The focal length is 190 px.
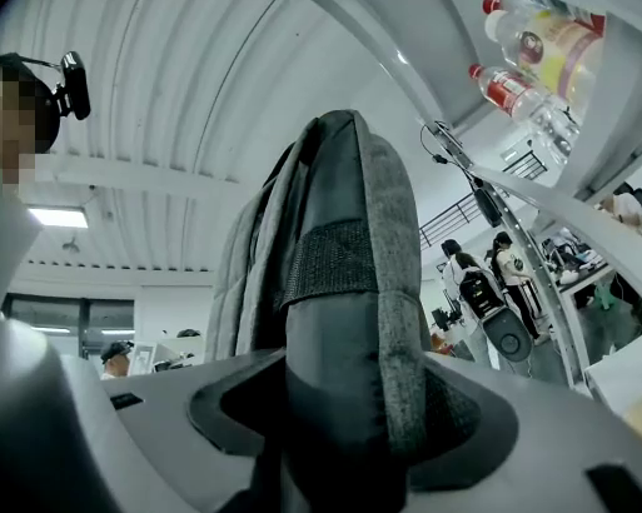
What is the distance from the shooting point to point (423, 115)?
45.0 cm

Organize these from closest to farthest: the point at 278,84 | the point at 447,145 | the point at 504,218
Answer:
the point at 504,218 < the point at 447,145 < the point at 278,84

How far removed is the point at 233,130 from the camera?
122.0cm

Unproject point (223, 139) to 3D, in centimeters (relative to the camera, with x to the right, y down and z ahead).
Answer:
(-76.8, -87.7, 125.7)

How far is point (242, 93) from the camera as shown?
0.995 meters

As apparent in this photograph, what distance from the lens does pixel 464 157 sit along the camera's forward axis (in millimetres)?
413

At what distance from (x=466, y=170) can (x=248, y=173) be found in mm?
1674

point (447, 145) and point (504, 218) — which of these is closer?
point (504, 218)

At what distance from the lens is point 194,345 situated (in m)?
2.031

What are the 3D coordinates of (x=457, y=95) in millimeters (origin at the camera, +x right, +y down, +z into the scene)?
(360, -454, 341)

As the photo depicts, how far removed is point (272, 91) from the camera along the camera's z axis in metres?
1.032

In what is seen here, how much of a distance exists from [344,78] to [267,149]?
31.53 inches

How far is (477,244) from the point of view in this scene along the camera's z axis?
14.068ft

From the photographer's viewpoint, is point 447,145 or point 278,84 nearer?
point 447,145

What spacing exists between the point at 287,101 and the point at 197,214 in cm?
141.7

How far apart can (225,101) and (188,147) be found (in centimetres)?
45.8

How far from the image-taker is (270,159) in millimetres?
1516

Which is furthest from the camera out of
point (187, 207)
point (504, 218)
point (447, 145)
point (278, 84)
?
point (187, 207)

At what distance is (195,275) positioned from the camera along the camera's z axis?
2769mm

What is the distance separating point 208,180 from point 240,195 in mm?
336

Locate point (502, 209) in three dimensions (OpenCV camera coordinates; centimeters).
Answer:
(46.3, -12.4, 34.7)

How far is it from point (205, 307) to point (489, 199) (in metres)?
3.360

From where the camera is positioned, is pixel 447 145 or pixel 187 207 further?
pixel 187 207
